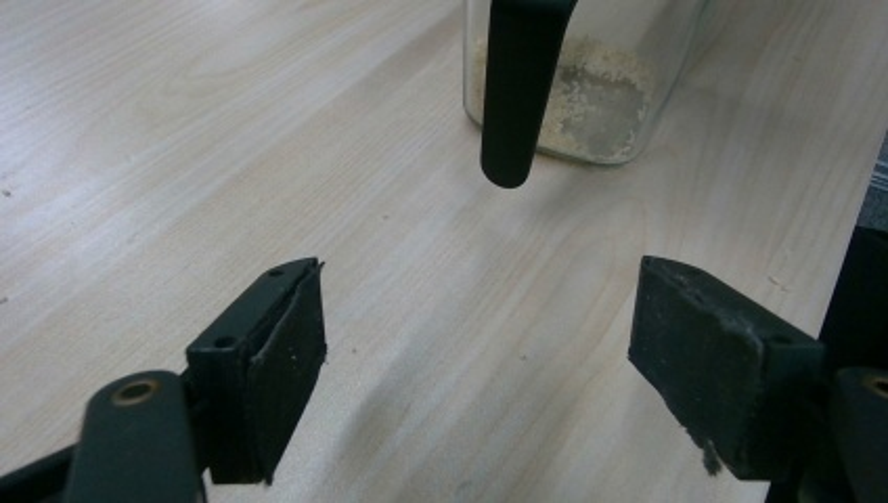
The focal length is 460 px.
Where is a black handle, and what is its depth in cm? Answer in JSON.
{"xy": [528, 22], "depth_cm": 10.4}
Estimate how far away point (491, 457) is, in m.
0.116
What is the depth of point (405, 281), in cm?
14.6
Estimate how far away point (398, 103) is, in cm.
19.5
